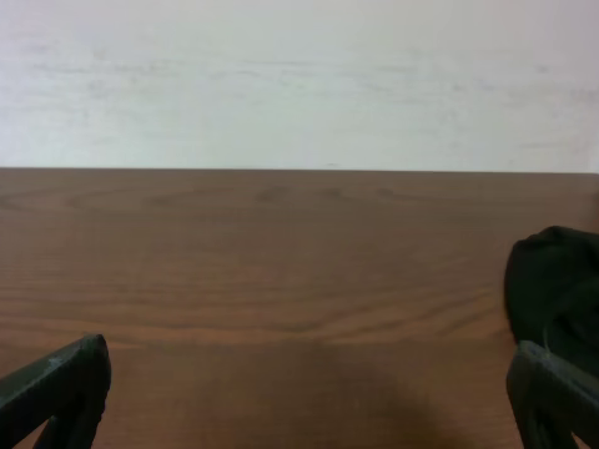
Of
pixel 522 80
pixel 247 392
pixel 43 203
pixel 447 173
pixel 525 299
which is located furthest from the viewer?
pixel 447 173

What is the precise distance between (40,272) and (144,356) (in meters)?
0.16

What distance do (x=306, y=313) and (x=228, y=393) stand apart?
9.8 cm

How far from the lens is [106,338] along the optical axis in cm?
32.2

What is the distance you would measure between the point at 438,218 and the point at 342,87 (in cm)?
22.3

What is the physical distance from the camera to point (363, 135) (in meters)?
0.60

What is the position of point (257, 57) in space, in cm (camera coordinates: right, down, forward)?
(-5.5, -22.1, 53.7)

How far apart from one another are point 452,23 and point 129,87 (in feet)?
1.44

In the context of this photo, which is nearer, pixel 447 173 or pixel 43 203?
pixel 43 203

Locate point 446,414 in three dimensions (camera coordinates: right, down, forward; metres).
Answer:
(0.101, 0.130, 0.274)

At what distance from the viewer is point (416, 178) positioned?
1.997 feet

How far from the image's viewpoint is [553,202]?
0.56m

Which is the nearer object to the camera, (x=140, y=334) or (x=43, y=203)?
(x=140, y=334)

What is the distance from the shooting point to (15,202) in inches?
19.66

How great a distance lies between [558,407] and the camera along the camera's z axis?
76mm

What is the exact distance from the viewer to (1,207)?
0.49 metres

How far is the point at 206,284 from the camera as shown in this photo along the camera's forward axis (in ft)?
1.25

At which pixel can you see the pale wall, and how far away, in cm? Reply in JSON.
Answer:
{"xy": [288, 75], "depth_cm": 54.9}
